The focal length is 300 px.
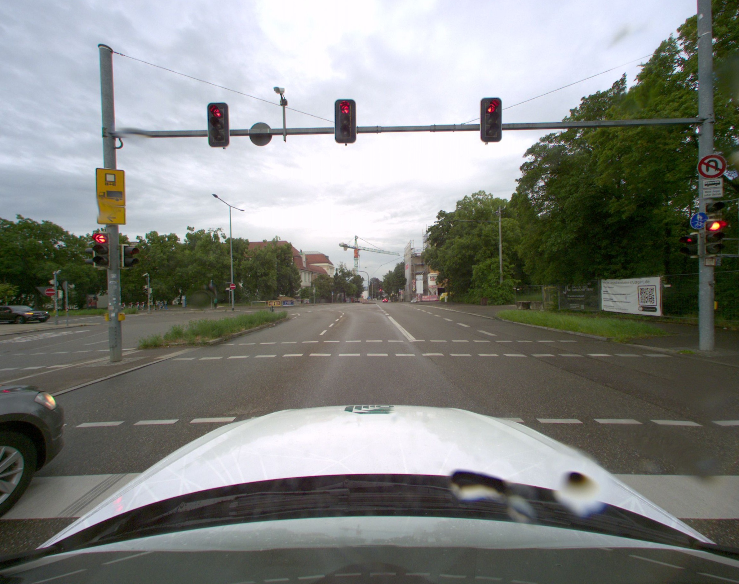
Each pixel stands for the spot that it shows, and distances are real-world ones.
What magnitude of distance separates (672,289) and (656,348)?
413 inches

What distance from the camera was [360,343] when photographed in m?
9.09

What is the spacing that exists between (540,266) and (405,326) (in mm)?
11982

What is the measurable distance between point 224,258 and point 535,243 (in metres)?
46.6

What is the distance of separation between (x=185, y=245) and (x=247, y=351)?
6056 centimetres

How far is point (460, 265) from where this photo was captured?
42.1 metres

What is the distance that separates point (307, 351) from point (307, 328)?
616 cm

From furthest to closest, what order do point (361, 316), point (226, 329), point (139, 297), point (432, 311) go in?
point (139, 297), point (432, 311), point (361, 316), point (226, 329)

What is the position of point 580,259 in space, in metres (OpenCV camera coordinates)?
(11.75, -1.76, 16.95)

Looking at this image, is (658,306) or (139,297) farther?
(139,297)

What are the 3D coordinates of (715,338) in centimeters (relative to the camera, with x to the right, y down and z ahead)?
(1016, 135, 899)

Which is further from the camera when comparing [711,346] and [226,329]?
[226,329]

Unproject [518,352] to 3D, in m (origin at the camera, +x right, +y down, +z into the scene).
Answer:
(3.87, 1.55, 7.89)

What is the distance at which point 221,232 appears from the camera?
52.1 meters

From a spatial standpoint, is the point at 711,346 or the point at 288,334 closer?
the point at 711,346

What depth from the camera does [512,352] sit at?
7709 mm

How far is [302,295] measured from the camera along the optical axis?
68.2 m

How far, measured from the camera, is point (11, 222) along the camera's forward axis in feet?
137

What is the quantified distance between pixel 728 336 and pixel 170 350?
16.8m

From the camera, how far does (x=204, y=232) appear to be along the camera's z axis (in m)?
58.8

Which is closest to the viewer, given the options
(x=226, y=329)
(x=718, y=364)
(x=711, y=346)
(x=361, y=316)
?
(x=718, y=364)

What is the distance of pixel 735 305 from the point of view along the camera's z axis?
444 inches

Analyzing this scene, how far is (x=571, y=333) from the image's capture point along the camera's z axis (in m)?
11.3
